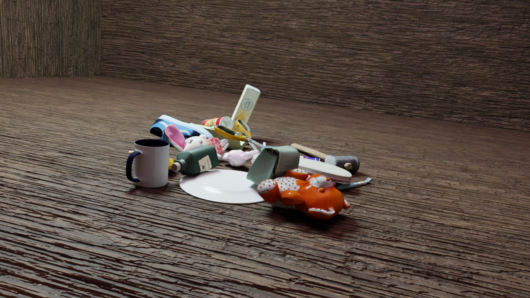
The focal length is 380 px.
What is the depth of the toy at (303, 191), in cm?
80.8
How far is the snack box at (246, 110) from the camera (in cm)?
143.1
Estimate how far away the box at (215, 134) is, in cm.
131.8
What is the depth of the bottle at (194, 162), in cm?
95.8
